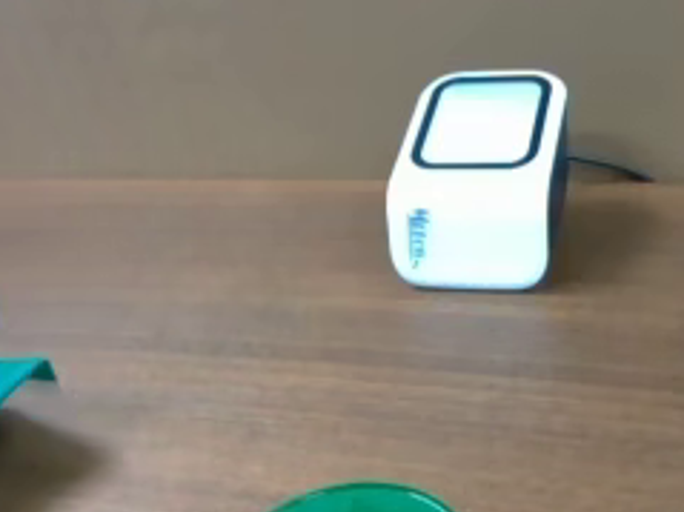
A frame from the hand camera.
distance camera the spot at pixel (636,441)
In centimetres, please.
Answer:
37.6 centimetres
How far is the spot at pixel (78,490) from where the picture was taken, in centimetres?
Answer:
41.8 centimetres
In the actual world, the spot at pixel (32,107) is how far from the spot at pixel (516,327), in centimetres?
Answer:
48.5 centimetres
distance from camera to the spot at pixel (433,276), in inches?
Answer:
20.5 inches
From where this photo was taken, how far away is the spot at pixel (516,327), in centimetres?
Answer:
47.7 centimetres
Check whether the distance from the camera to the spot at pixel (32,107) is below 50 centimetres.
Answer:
No
